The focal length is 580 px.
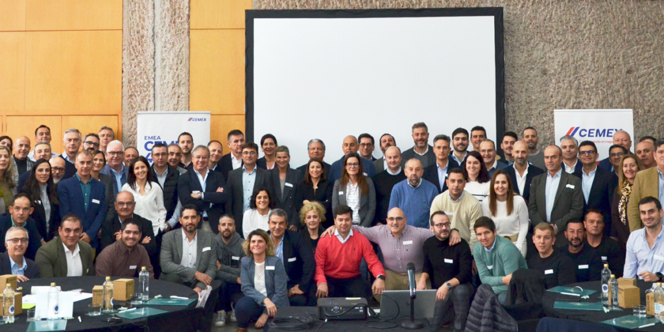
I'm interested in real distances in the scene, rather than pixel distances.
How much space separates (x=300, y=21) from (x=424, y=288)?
167 inches

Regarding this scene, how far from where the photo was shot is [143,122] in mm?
7270

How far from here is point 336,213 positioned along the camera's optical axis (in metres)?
5.15

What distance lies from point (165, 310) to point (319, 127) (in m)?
4.50

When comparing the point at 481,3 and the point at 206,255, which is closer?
the point at 206,255

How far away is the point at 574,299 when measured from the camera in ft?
12.1

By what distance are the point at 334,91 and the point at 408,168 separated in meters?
2.57

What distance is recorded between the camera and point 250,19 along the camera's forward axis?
25.2ft

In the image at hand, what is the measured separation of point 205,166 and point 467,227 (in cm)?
262

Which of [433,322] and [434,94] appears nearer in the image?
[433,322]

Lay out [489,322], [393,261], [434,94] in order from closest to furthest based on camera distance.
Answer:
[489,322], [393,261], [434,94]

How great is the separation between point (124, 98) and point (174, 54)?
0.92 m

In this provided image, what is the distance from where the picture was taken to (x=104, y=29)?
802cm

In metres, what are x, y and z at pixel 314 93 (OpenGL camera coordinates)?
(-0.23, 0.96, -7.61)

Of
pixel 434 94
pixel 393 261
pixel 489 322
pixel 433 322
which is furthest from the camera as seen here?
pixel 434 94

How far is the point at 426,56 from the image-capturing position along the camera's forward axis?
7590 mm

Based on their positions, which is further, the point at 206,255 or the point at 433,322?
the point at 206,255

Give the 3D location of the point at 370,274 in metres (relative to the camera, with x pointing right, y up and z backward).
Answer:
(0.36, -1.02, -5.44)

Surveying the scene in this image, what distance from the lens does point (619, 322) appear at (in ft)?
10.2

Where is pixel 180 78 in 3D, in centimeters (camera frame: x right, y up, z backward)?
(-209, 121, -799)

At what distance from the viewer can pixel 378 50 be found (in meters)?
7.61

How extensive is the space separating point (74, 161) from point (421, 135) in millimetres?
3780

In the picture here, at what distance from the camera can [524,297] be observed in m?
4.39
